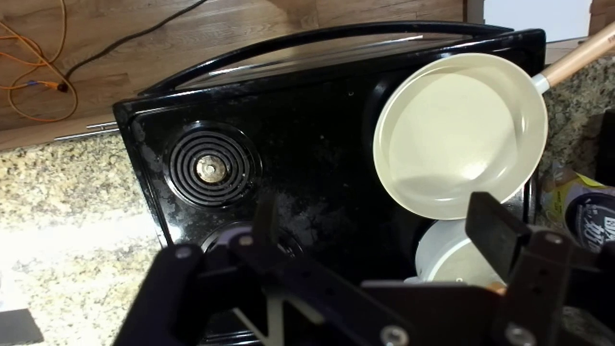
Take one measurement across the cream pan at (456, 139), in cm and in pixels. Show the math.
True span ≈ 25.7 cm
Edges: (486, 54), (514, 193)
Span in pixels = √((514 − 486)² + (193 − 54)²) = 142 px
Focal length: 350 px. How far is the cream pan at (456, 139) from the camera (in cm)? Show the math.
Distance from the camera = focal length × true span ÷ span in pixels = 350 × 25.7 ÷ 142 = 63.3 cm
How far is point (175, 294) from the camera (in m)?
0.090
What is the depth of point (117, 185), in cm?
74.3
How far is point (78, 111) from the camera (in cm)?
159.1
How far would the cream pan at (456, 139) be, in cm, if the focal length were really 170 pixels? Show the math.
Distance from the camera = focal length × true span ÷ span in pixels = 170 × 25.7 ÷ 142 = 30.8 cm
